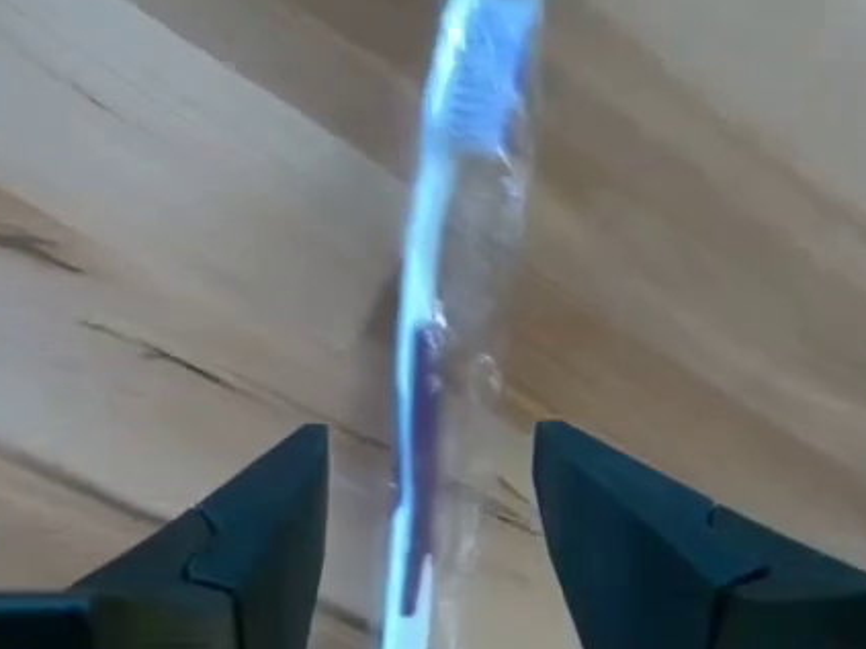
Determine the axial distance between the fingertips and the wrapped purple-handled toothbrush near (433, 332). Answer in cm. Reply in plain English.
Close to 3.7 centimeters.
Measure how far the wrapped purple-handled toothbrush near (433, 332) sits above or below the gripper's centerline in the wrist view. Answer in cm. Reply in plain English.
Looks like 0.5 centimeters up.
